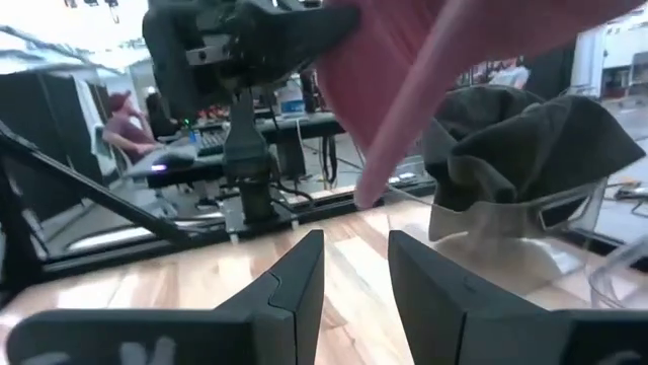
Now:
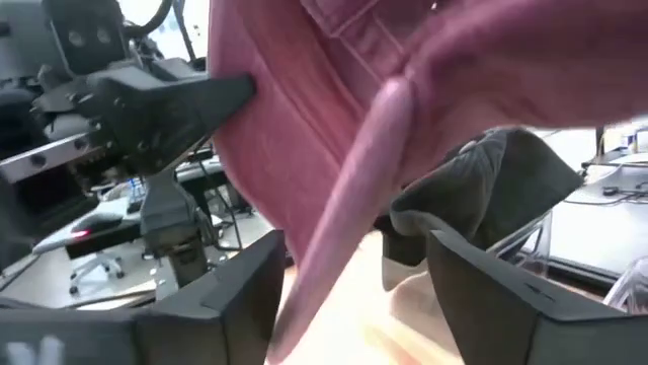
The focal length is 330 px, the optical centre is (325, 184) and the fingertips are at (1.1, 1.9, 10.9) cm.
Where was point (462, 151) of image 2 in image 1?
[525, 111]
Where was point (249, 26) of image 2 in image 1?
out of view
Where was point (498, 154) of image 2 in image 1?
[561, 118]
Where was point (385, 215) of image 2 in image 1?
[442, 161]
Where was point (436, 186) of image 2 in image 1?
[494, 140]
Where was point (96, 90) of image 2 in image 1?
[241, 10]
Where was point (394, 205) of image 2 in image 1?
[452, 150]
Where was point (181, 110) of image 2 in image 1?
[298, 33]
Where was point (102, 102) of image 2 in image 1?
[243, 20]
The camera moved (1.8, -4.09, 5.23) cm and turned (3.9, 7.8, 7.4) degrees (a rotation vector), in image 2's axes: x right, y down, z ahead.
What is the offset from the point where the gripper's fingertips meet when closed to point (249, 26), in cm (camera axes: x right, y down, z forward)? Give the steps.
Match in image 1: out of view, so can't triangulate
Estimated depth ~ 15.7 cm
Right of the camera = (x - centre x) * depth / focal length = (249 - 325) * 15.7 / 330 = -3.6 cm
Down from the camera = (y - centre y) * depth / focal length = (26 - 184) * 15.7 / 330 = -7.5 cm
Offset = (right, down, depth) - fingertips = (-3.6, -7.5, 15.7) - (1.1, 1.9, 10.9) = (-4.7, -9.4, 4.8) cm
If I closed now, would that point be between the fingertips? no
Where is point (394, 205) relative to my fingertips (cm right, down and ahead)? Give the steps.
Match in image 1: (452, 150)
Lens distortion: small
Without the rotation = (452, 150) rotated by (-3.9, -7.8, -7.4) degrees = (399, 161)
Disparity in y = 161 - 205 = -44 px
Pixels from centre = 161 - 184 = -23 px
Depth = (focal length * move down - pixels from centre * move ahead) / disparity = (330 * (-4.09) - (-23) * 5.23) / (-44) = (-1349.7 - (-120.29)) / (-44) = -1229.41 / (-44) = 27.9 cm
Right of the camera = (x - centre x) * depth / focal length = (394 - 325) * 27.9 / 330 = 5.8 cm
Down from the camera = (y - centre y) * depth / focal length = (205 - 184) * 27.9 / 330 = 1.8 cm
Offset = (right, down, depth) - fingertips = (5.8, 1.8, 27.9) - (1.1, 1.9, 10.9) = (4.7, -0.1, 17.0) cm
If I closed now, would that point be between the fingertips? no
